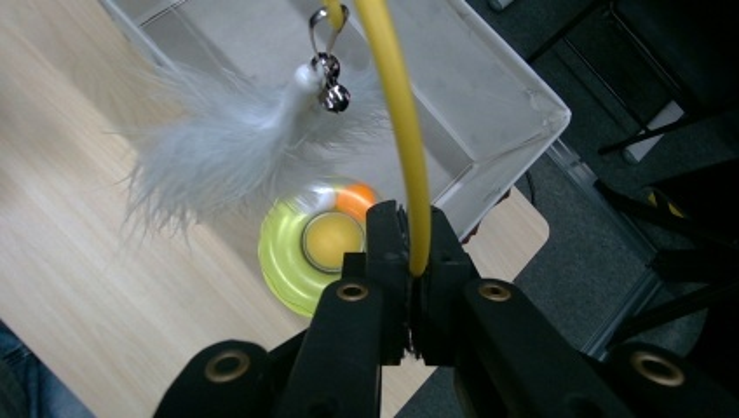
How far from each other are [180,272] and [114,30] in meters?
0.336

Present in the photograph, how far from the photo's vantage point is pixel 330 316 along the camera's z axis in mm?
68

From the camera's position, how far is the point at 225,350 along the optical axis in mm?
60

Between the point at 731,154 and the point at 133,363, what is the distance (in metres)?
2.017

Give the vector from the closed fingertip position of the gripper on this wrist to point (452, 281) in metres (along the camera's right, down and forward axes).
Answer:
(0.009, 0.009, -0.032)

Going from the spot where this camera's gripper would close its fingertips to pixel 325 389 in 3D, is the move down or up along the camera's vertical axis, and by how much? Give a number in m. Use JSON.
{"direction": "down", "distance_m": 0.018}

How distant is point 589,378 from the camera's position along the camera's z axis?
5.2 cm

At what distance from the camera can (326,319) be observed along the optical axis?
67mm

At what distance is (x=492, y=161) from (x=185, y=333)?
45.1cm

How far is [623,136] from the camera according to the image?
54.83 inches

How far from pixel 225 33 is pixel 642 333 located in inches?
59.84

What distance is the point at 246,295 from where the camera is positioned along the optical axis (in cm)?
48.3

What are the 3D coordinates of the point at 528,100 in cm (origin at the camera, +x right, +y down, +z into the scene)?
(17.6, -11.9, 41.6)

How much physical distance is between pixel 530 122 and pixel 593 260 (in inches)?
42.43

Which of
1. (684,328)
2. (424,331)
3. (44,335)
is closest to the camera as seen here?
(424,331)

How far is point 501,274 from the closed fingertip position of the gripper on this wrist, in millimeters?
485

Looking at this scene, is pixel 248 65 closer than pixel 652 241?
Yes

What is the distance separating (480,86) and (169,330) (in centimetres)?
48.2

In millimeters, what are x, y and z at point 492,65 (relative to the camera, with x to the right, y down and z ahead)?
(139, -161, 425)

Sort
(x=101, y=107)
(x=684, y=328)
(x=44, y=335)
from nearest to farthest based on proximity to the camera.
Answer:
1. (x=44, y=335)
2. (x=101, y=107)
3. (x=684, y=328)

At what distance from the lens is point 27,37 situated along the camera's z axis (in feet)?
1.578

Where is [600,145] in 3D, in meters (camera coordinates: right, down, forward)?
(0.841, -0.230, 1.368)

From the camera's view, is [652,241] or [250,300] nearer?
[250,300]

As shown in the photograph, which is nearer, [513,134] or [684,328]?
[513,134]

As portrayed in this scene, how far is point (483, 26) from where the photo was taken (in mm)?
396

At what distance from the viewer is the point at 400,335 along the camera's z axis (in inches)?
3.37

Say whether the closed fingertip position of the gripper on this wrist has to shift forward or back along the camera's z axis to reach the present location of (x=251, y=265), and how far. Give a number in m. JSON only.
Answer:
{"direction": "forward", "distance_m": 0.377}
